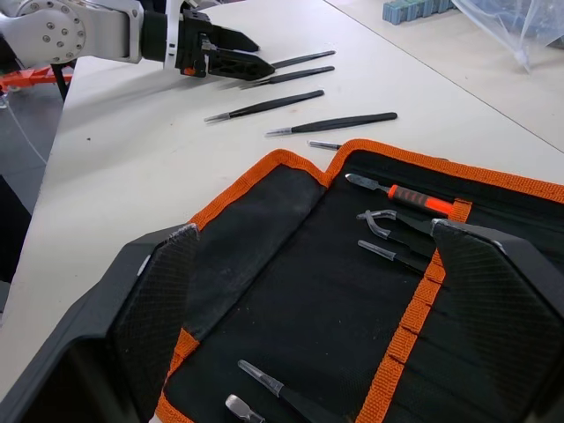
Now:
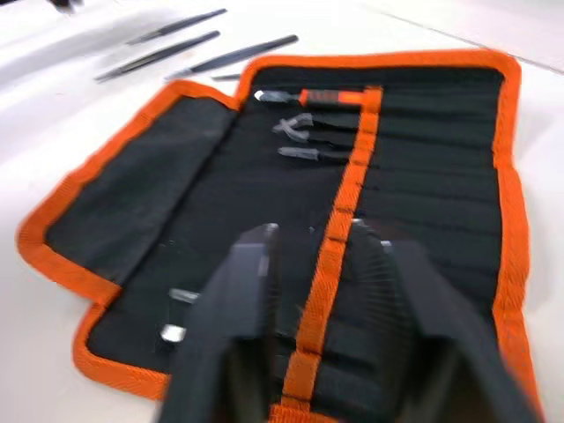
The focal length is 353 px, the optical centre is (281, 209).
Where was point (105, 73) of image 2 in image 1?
[215, 116]
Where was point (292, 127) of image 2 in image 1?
[375, 219]
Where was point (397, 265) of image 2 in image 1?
on the gripper
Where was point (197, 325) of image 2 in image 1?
on the gripper
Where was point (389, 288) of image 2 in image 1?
on the gripper
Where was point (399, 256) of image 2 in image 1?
on the gripper
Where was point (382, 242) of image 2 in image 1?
on the gripper
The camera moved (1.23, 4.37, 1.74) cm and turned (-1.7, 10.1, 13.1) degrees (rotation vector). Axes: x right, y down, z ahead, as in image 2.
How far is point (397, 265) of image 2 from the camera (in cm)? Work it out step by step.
Match in image 1: it moves with the camera, so can't triangulate
Estimated depth ≈ 7.0 cm
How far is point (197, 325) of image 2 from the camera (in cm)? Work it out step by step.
Match in image 1: it moves with the camera, so can't triangulate
Estimated depth ≈ 6.3 cm
